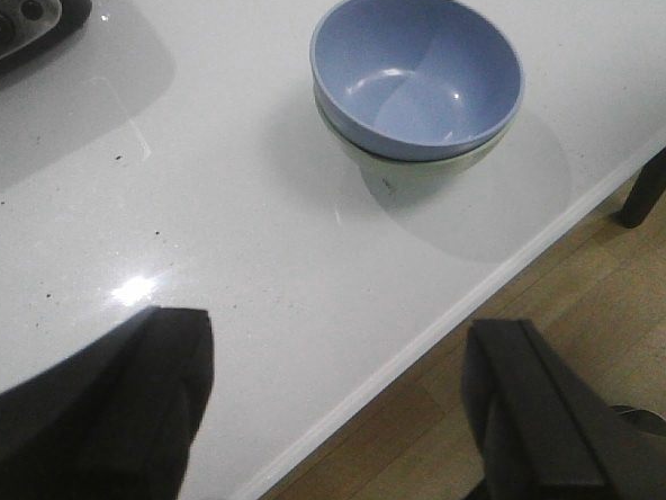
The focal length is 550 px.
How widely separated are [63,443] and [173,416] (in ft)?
0.056

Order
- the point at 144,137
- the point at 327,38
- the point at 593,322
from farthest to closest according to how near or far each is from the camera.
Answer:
the point at 593,322, the point at 144,137, the point at 327,38

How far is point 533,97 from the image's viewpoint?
0.409m

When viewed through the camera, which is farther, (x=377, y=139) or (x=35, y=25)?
(x=35, y=25)

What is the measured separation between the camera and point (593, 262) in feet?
3.906

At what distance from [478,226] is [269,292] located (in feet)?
0.475

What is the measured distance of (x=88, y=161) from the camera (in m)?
0.416

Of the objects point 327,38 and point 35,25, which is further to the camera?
point 35,25

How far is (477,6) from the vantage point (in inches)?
17.92

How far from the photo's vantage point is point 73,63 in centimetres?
46.3

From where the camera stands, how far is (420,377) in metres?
1.108

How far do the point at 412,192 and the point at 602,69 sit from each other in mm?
182

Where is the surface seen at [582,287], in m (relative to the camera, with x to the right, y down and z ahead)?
(0.527, 0.079, 1.168)

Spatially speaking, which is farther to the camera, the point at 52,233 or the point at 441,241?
the point at 52,233

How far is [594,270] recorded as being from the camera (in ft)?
3.881

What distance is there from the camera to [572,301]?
1156 millimetres

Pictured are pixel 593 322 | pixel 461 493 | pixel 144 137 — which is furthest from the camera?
pixel 593 322

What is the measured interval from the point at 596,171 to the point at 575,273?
879 mm

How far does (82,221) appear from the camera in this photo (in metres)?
0.393

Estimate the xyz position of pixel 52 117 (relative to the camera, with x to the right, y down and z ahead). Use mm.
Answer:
(-221, -104, 438)

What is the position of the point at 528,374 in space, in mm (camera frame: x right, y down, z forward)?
(32, 20, 92)

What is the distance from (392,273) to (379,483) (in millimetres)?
793

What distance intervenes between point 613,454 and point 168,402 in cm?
6.4
